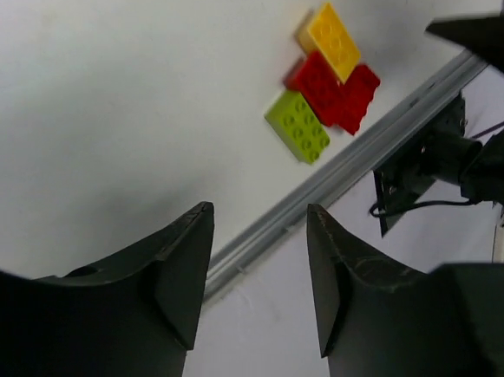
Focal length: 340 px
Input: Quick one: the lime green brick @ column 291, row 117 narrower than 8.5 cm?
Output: yes
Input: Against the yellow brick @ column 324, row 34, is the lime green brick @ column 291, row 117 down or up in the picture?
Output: down
